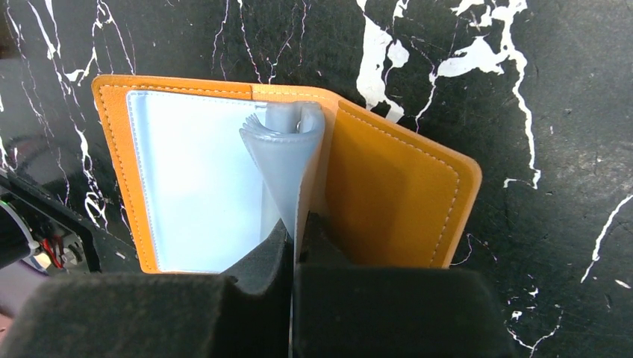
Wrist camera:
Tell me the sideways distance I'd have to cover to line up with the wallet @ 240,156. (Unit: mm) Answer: 23 to the left
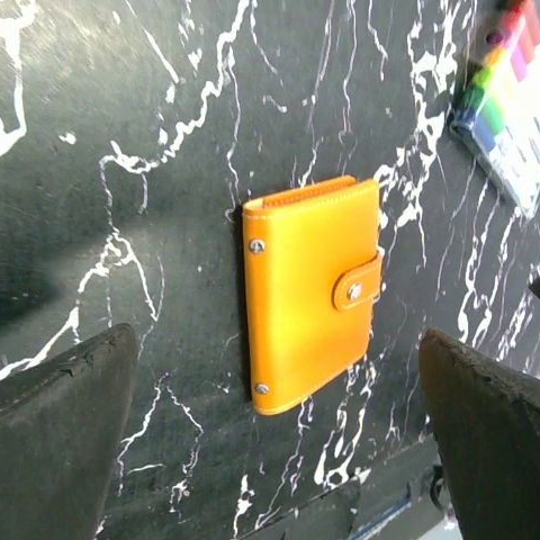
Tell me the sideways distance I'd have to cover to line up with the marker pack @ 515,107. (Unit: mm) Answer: 151 to the right
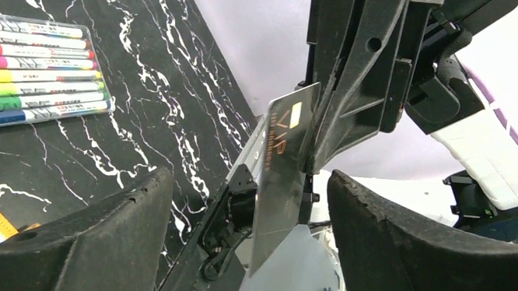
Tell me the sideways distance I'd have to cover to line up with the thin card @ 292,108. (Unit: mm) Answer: 19 to the right
